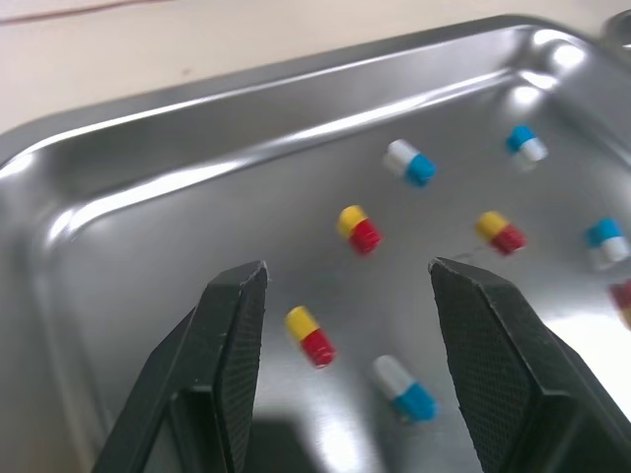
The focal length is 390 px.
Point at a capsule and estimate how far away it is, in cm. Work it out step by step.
Position in the image: (301, 324)
Opposite edges: (290, 310), (328, 363)
Size in pixels = √((328 − 290)² + (363 − 310)²) = 65 px
Real size ≈ 2.1 cm
Depth = focal length × real size / size in pixels = 390 × 2.1 / 65 = 12.6 cm
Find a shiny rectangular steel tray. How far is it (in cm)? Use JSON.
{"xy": [145, 194], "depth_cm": 14.2}
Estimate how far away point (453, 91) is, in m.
0.204
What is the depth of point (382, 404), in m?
0.116
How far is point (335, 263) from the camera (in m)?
0.140
